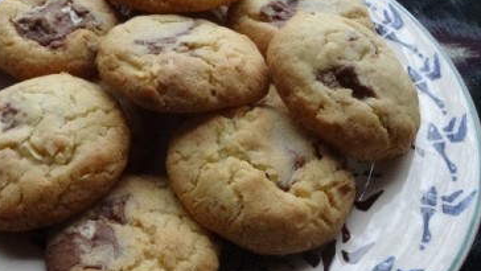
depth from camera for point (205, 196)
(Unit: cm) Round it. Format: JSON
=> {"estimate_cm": 38}
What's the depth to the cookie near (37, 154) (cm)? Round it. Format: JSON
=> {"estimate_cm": 39}
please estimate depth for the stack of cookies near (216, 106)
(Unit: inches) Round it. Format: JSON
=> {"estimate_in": 15}
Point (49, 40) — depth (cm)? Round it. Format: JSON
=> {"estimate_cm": 43}
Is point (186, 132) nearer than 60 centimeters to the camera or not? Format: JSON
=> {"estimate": true}
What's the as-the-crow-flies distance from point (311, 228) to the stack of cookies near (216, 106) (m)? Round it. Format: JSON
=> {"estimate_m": 0.06}
